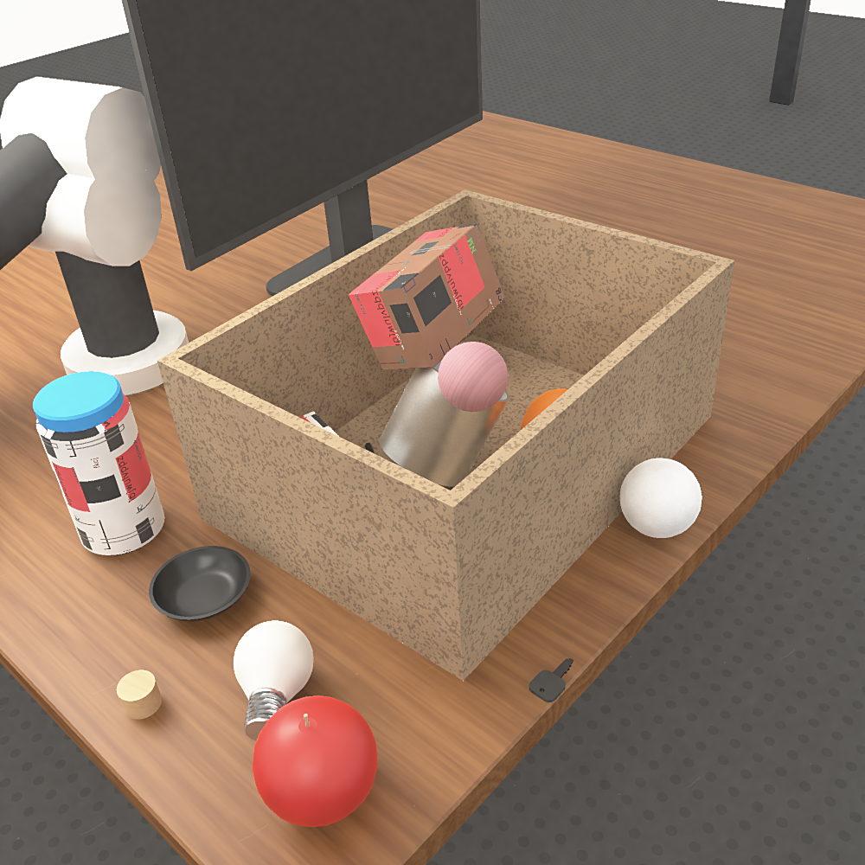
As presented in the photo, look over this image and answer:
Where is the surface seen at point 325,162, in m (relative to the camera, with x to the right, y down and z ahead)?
(-0.123, -0.312, 1.072)

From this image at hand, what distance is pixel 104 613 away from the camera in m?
0.755

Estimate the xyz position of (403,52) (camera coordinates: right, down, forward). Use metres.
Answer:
(-0.035, -0.456, 1.115)

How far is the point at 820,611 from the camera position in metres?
1.562

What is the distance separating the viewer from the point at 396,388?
98.4 centimetres

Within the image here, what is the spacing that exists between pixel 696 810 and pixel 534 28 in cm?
423.1

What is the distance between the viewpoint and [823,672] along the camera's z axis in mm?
1464

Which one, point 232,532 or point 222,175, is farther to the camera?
point 222,175

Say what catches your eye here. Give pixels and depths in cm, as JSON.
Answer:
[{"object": "bulb", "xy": [271, 669], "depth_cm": 64.0}, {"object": "bowl", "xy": [200, 583], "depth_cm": 77.0}]

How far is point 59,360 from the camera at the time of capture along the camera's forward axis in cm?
107.6

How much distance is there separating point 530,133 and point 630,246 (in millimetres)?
791

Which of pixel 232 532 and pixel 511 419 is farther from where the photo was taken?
pixel 511 419

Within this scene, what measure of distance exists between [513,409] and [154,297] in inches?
20.59

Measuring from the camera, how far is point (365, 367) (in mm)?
932

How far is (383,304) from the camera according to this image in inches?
30.22

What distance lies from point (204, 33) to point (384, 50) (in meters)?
0.268

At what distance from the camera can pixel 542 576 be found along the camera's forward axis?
28.69 inches

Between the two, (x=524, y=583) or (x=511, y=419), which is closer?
(x=524, y=583)
